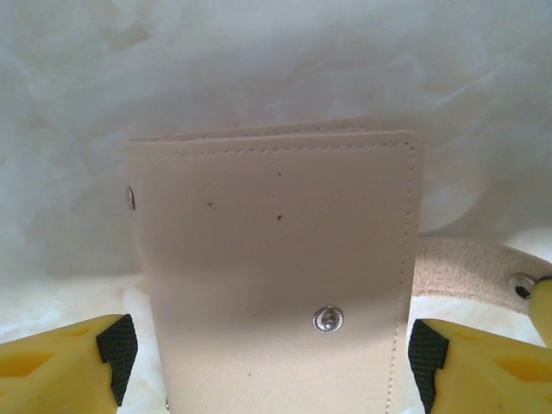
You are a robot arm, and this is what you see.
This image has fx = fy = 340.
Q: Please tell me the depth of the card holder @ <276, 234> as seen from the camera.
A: 86 mm.
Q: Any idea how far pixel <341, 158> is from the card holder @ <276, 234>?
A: 24 mm.
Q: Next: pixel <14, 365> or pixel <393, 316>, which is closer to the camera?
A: Pixel <14, 365>.
